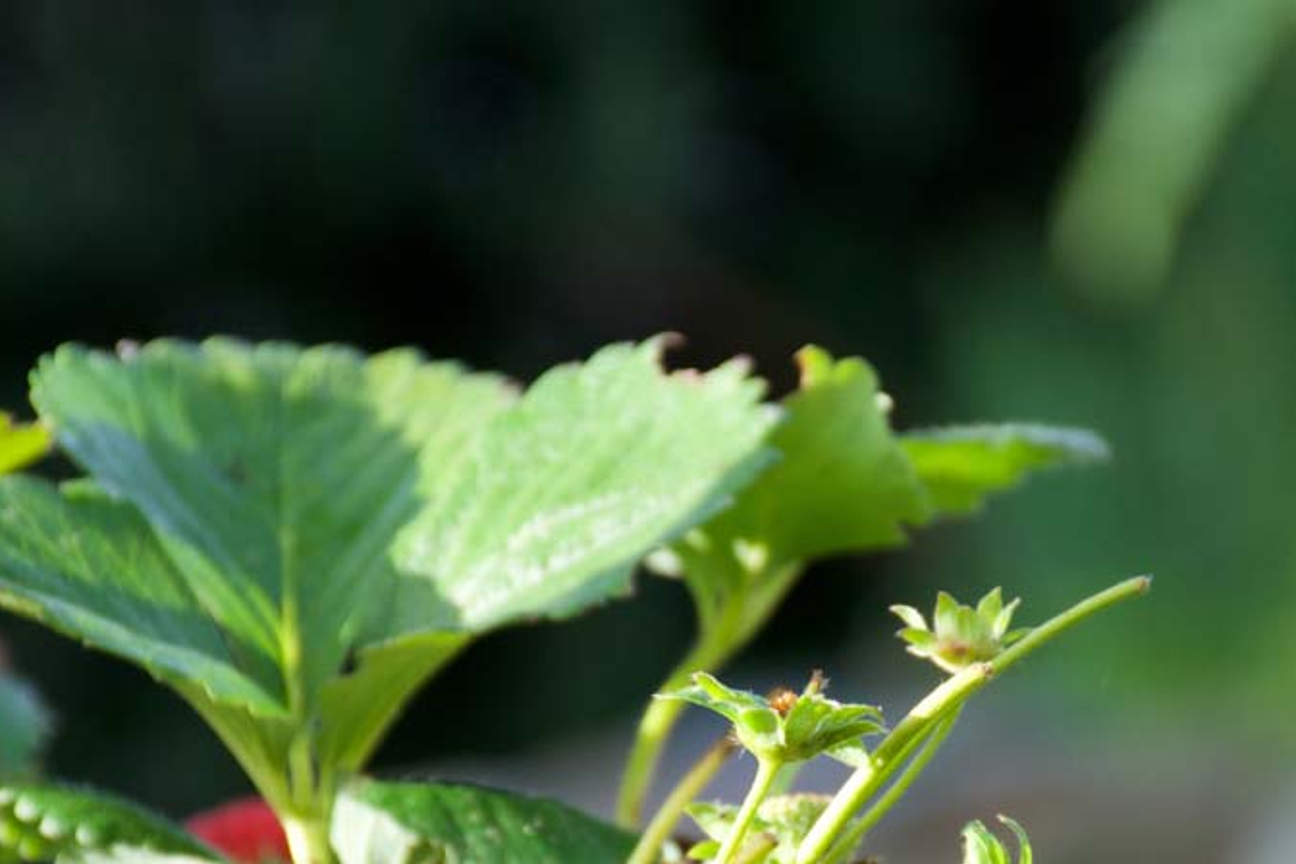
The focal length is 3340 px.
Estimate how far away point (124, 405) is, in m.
0.56
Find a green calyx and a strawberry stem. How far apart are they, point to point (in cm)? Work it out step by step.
Green calyx: pixel (787, 720), depth ≈ 43.5 cm
Strawberry stem: pixel (926, 733), depth ≈ 45.3 cm
Offset across the image ≈ 2.0 cm
Depth offset = 45.3 - 43.5 = 1.8 cm
Distance = √(offset across the image² + depth offset²) = √(2.0² + 1.8²) = 2.7 cm
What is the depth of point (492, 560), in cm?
53.7
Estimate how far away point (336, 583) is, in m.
0.54
